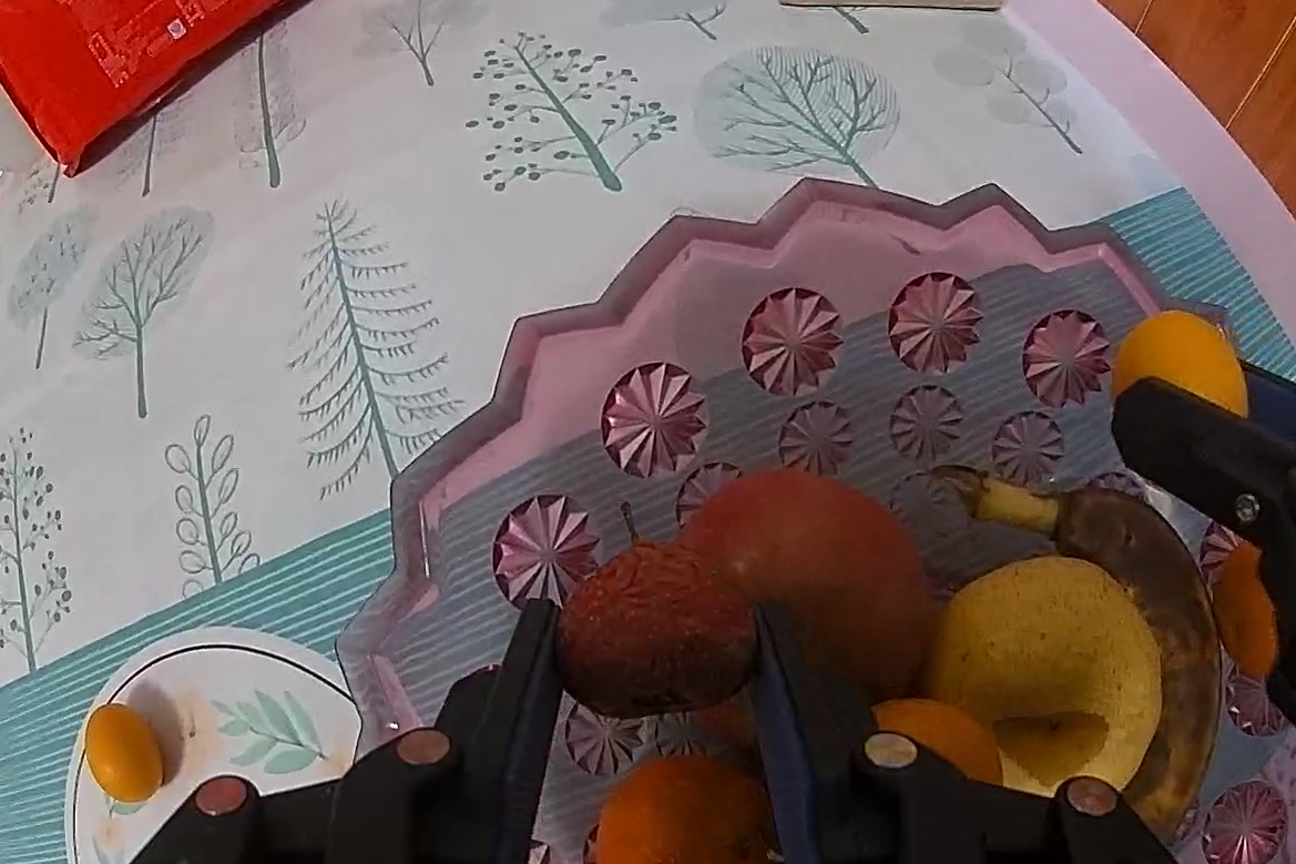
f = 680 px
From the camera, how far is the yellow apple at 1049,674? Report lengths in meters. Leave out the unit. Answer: 0.121
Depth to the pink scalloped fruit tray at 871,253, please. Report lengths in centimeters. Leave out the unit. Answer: 16.8
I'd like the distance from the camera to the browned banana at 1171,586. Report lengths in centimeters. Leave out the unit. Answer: 14.1
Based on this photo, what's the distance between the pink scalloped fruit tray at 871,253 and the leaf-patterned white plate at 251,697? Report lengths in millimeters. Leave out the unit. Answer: 239
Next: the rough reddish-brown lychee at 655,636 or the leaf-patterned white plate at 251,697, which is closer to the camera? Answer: rough reddish-brown lychee
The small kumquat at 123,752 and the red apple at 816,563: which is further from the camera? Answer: small kumquat
